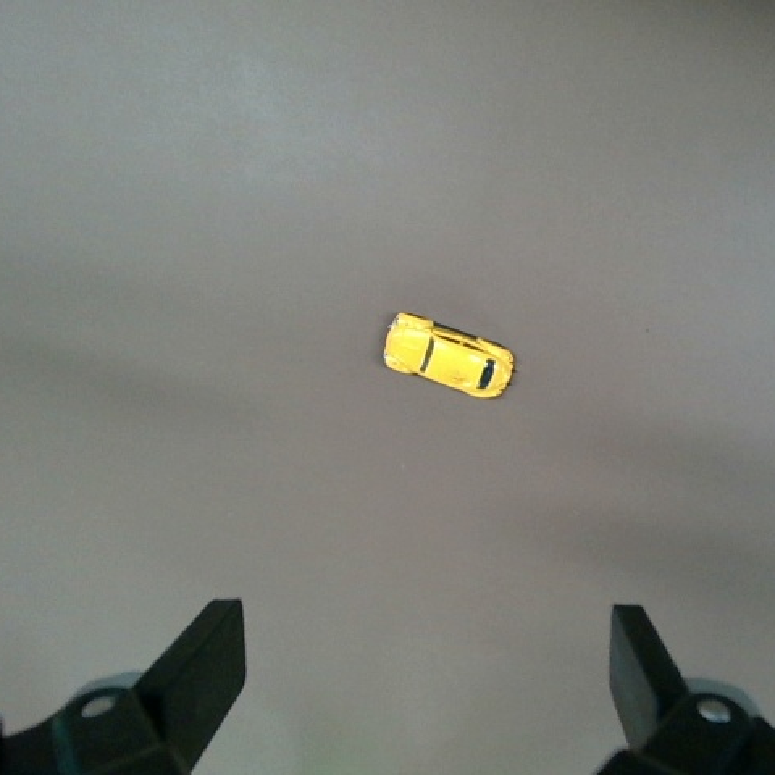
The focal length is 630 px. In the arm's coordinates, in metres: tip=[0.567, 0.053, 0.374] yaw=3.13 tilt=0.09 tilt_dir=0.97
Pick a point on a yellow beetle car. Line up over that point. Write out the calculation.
Yellow beetle car: pixel (472, 364)
Where the gripper would land: (477, 383)
Error right in the image ≈ -0.004 m
Error up in the image ≈ 0.016 m
Image right, in the arm's axes = (cos(yaw), sin(yaw)) = (cos(3.13), sin(3.13)) = (-1.000, 0.012)
Image up, in the arm's axes = (-sin(yaw), cos(yaw)) = (-0.012, -1.000)
Move = error right × image right + error up × image up = -0.004 × (-1.000, 0.012) + 0.016 × (-0.012, -1.000) = (0.004, -0.016) m
Target = tip + move = (0.567, 0.053) + (0.004, -0.016) = (0.571, 0.037) m
Distance to move = √(0.004² + (-0.016)²) = 0.016 m
Already lined up (within 0.02 m)? 0.016 < 0.02, so yes
